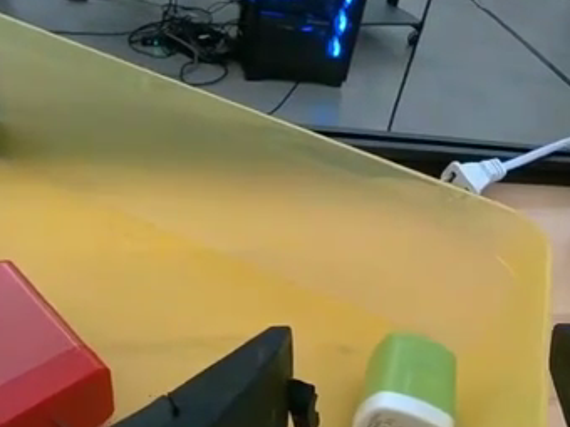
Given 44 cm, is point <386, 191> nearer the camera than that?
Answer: yes
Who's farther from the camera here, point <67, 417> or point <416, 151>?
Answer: point <416, 151>
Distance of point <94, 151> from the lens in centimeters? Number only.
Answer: 25.3
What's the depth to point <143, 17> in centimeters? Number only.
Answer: 264.5
